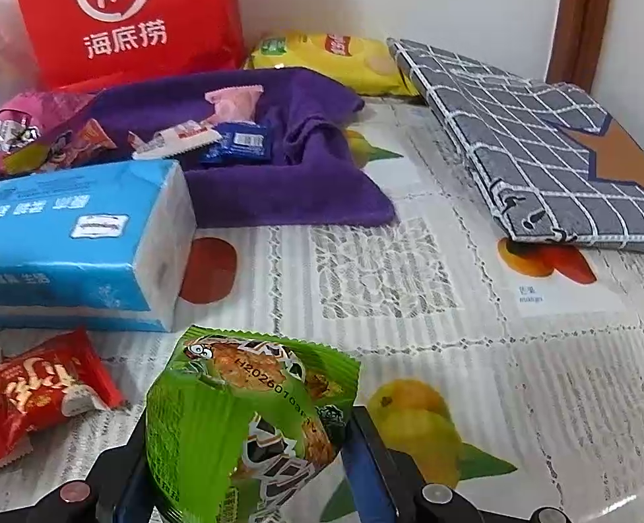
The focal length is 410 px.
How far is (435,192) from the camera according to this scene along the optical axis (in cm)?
28.6

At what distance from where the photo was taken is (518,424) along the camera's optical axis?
166 millimetres

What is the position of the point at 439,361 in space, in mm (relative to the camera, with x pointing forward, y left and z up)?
(189, -58, -47)

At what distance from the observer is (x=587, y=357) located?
192 mm

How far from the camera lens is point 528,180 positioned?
265 mm

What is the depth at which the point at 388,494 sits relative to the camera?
2.91 inches

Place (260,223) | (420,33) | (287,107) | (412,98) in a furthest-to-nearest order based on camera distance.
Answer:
(420,33)
(412,98)
(287,107)
(260,223)

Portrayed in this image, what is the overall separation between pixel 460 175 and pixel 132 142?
269 millimetres

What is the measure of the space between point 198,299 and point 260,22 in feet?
1.315

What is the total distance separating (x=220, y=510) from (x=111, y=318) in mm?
141

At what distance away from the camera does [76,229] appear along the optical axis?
16.5 centimetres

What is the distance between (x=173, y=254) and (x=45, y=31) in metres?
0.349

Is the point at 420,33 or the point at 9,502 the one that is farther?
the point at 420,33

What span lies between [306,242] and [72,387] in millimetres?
154

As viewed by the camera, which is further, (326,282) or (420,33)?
(420,33)

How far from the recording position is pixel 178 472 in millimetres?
73

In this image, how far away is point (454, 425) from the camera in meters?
0.166

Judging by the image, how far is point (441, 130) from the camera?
36.6 cm

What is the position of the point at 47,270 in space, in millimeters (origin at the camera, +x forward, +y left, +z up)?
(154, 123, -1)

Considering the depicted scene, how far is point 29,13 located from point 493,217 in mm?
485

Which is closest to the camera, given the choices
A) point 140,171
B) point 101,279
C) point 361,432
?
point 361,432

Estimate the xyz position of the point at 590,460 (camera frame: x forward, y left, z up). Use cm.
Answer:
(15.0, -13.7, -8.9)

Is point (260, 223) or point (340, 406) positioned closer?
point (340, 406)
